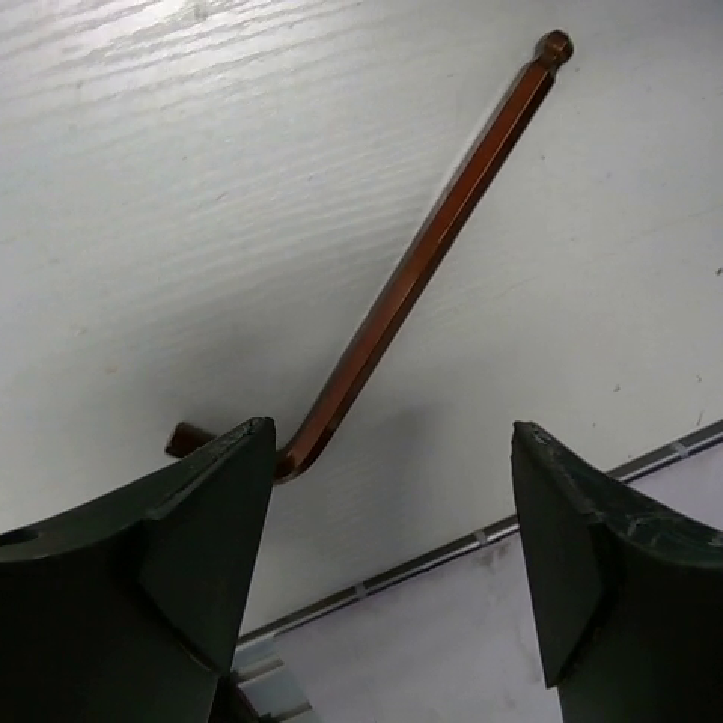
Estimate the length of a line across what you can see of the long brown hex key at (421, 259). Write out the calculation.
Physical size ≈ 17.0 cm
Edge pixels: (281, 481), (565, 34)
Apparent size = √((565 − 281)² + (481 − 34)²) = 530 px
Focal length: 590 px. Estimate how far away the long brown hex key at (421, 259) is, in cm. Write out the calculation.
Distance = focal length × physical size ÷ apparent size = 590 × 17.0 ÷ 530 = 18.9 cm
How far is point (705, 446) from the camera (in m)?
0.257
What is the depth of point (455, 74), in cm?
18.1
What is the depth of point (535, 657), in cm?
27.4
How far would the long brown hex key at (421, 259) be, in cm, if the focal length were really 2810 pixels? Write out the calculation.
Distance = focal length × physical size ÷ apparent size = 2810 × 17.0 ÷ 530 = 90.1 cm
